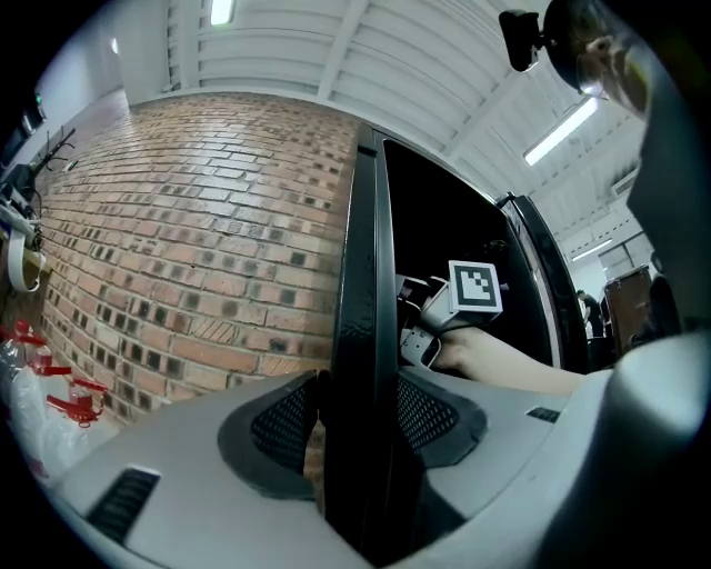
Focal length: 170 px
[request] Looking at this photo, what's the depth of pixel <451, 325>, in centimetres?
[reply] approximately 18.0 cm
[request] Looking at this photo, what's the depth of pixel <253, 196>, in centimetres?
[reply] approximately 48.3 cm
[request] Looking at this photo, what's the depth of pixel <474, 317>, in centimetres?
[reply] approximately 17.4 cm
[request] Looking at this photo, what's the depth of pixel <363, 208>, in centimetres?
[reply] approximately 12.0 cm
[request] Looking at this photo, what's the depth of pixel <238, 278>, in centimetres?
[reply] approximately 38.8 cm
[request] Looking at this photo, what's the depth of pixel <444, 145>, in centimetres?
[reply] approximately 141.4 cm
